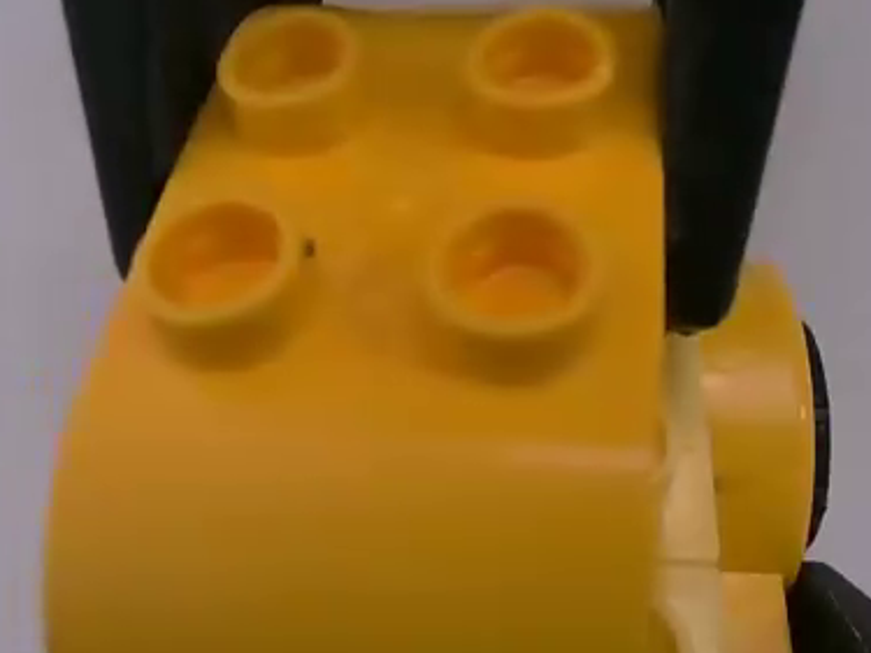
The left/right displacement of the yellow assembly at (344, 586) relative to the tool tip is 0.7 cm to the left.
